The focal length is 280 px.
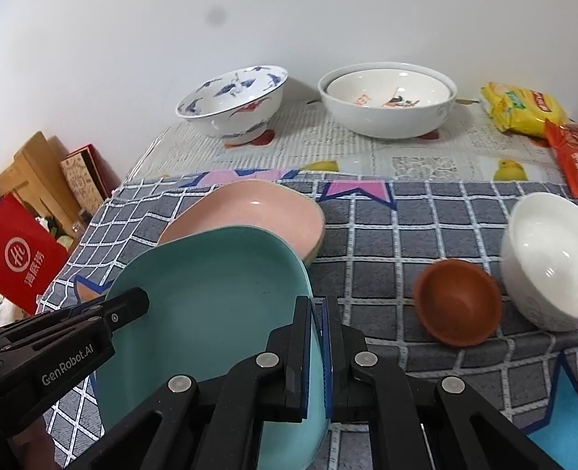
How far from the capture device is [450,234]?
0.769 feet

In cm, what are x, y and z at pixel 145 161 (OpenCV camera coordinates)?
(-27.1, -13.5, 46.2)

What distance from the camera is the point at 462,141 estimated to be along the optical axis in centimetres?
32.2

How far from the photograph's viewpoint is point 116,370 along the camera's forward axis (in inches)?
5.16

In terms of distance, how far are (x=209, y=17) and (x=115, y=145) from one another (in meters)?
0.42

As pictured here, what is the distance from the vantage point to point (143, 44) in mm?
415

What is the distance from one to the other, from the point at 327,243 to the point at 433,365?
0.471 feet

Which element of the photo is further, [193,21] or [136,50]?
[136,50]

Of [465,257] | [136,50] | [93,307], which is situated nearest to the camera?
[93,307]

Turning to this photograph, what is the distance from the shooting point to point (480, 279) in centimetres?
17.7

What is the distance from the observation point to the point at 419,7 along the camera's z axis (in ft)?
1.00

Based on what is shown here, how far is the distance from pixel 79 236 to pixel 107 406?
2.234 feet

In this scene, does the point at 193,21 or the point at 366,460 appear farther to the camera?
the point at 193,21

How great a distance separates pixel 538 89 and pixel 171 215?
0.68 meters

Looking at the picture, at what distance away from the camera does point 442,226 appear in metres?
0.24

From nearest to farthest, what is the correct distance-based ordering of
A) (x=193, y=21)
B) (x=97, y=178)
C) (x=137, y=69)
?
1. (x=193, y=21)
2. (x=137, y=69)
3. (x=97, y=178)

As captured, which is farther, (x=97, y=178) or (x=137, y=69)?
(x=97, y=178)

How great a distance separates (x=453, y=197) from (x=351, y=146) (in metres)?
0.15

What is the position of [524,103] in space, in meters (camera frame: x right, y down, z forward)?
(0.354, -0.205, 0.281)

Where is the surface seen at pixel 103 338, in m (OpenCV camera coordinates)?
(-0.087, 0.047, 0.102)

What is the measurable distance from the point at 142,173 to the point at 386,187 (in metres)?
0.40

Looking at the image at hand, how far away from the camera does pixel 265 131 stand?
0.43m

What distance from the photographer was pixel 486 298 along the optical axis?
0.17m
